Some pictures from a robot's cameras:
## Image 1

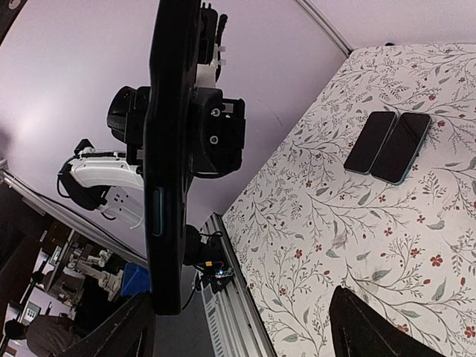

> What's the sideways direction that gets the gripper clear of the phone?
left
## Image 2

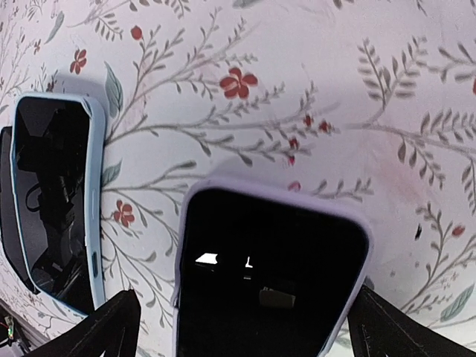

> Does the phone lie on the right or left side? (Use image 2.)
left
